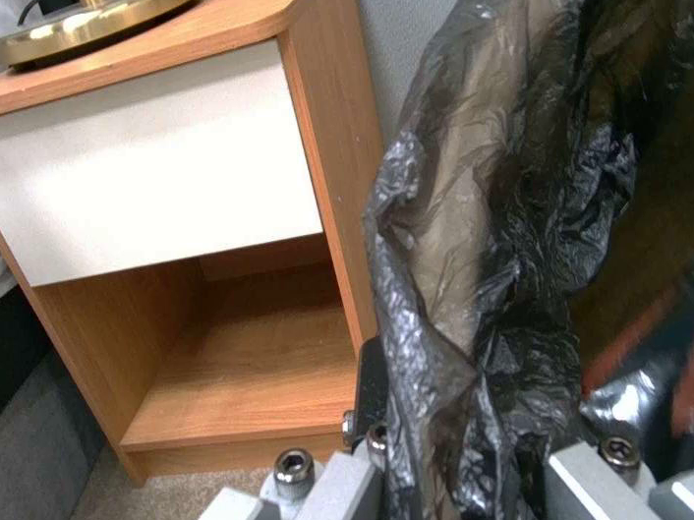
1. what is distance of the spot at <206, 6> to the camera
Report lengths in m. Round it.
Approximately 0.51 m.
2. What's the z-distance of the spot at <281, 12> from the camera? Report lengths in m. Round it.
Looks like 0.38 m.
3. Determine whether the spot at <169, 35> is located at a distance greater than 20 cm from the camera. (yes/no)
Yes
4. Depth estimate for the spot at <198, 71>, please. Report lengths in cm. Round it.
I'd estimate 41 cm.
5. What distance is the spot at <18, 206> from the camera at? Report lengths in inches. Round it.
About 20 in.
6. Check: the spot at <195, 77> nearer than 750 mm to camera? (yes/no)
Yes
